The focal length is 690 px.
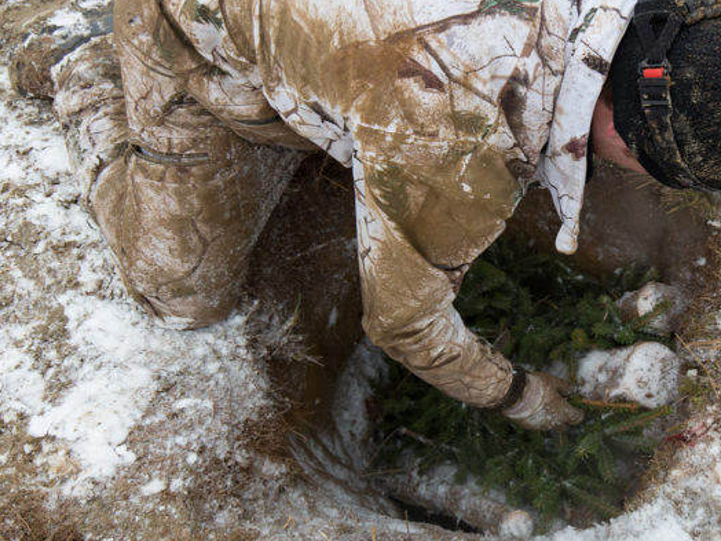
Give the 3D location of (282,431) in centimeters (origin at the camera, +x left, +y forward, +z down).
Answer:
(28, 289, 62)

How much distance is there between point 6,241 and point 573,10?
2398 millimetres

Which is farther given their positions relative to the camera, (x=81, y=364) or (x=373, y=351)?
(x=373, y=351)

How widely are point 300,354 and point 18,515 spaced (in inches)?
42.3

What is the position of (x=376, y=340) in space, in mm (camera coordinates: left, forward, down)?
(-57, 2124, 204)

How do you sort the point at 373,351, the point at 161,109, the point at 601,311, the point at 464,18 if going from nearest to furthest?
the point at 464,18 < the point at 161,109 < the point at 601,311 < the point at 373,351

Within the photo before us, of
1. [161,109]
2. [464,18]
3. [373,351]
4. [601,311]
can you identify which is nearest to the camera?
[464,18]

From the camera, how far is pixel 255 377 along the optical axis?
290 centimetres

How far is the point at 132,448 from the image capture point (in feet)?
8.76

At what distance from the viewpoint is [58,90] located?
307 centimetres

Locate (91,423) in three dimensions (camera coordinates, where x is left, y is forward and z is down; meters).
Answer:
(0.91, 2.70, 0.52)

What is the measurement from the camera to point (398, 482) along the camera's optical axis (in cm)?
344

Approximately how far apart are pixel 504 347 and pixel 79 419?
66.0 inches

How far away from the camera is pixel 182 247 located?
8.87 feet

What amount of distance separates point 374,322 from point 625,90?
37.8 inches

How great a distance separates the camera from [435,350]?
6.98ft

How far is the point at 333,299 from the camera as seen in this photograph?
3443mm

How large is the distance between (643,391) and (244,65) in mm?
1882

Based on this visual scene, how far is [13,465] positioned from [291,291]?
3.80 feet

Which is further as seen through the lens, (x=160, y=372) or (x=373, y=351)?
(x=373, y=351)

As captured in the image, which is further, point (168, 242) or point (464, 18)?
point (168, 242)

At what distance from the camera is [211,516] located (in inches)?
102

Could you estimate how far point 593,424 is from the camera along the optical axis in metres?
2.63
